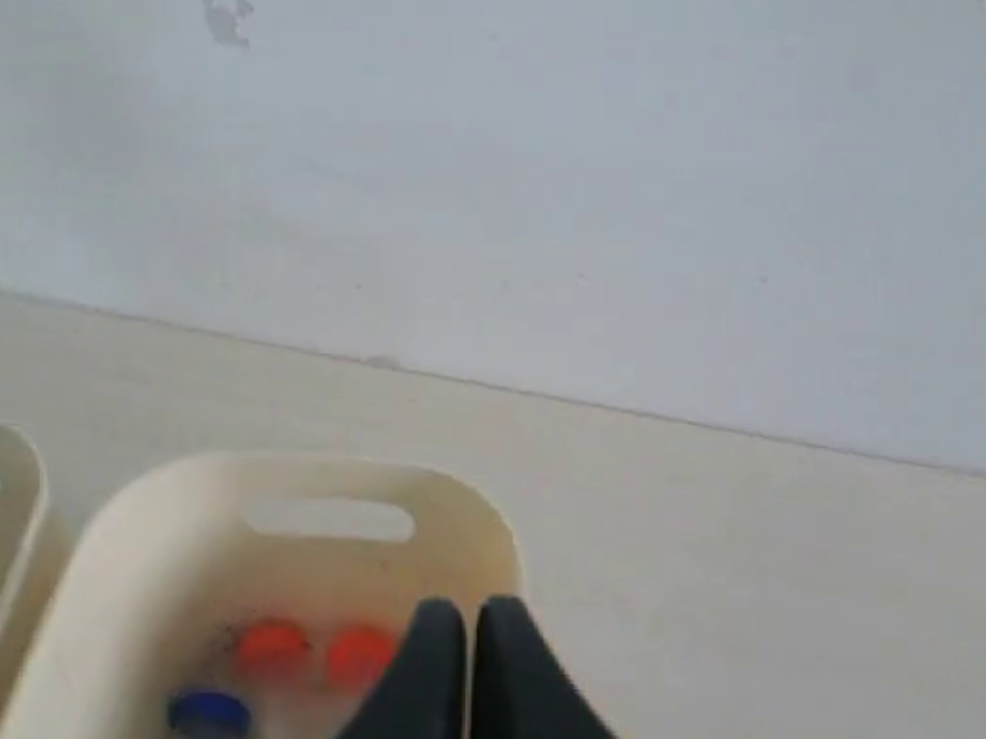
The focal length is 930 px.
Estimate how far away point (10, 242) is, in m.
0.670
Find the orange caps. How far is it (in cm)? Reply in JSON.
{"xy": [270, 646], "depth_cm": 48.1}
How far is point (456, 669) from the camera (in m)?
0.095
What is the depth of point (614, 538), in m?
0.556
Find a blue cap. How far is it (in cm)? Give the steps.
Location: (208, 713)
Opposite edges: (168, 717), (251, 717)
Size in pixels = 251 − 168 = 83 px
Real size ≈ 3.9 cm
Depth = focal length × real size ÷ size in pixels = 930 × 3.9 ÷ 83 = 43.7 cm
